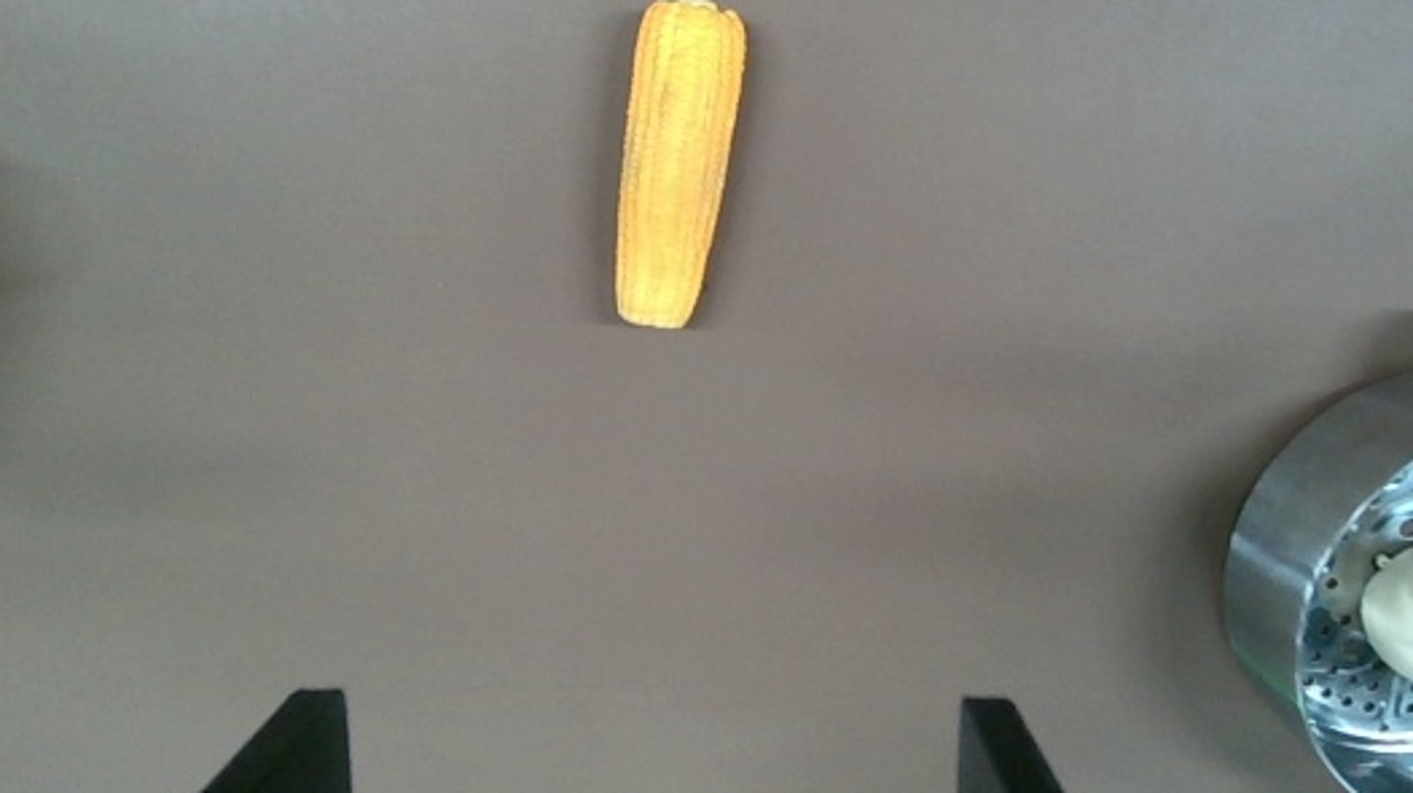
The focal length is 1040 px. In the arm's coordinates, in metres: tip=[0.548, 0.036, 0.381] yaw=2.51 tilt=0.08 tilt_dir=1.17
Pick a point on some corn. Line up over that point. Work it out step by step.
Corn: at (686, 81)
Going straight down, the gripper lands at: (688, 321)
Gap right in the picture ≈ 0.002 m
Gap up in the picture ≈ 0.114 m
Picture right, in the arm's axes = (cos(yaw), sin(yaw)) = (cos(2.51), sin(2.51)) = (-0.807, 0.590)
Picture up, in the arm's axes = (-sin(yaw), cos(yaw)) = (-0.590, -0.807)
Move = gap right · picture right + gap up · picture up = 0.002 · (-0.807, 0.590) + 0.114 · (-0.590, -0.807) = (-0.069, -0.091) m
Target = tip + move = (0.548, 0.036) + (-0.069, -0.091) = (0.479, -0.055) m
Length of the move = √((-0.069)² + (-0.091)²) = 0.114 m
Already lined up (within 0.02 m)? 0.114 ≥ 0.02, so no
